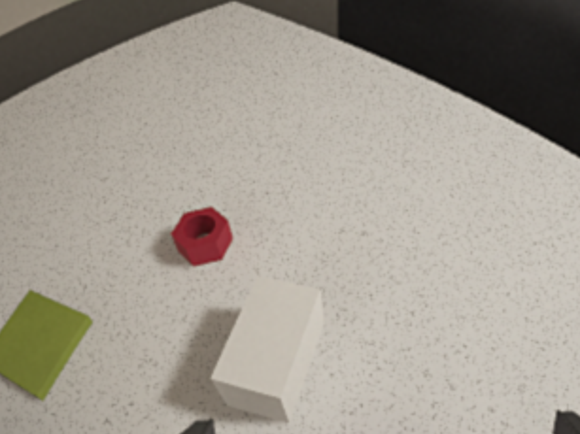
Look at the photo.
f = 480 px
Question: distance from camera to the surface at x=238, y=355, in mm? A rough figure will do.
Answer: approximately 206 mm

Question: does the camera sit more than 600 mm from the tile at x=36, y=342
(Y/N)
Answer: N

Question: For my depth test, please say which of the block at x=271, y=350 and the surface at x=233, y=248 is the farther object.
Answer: the surface at x=233, y=248

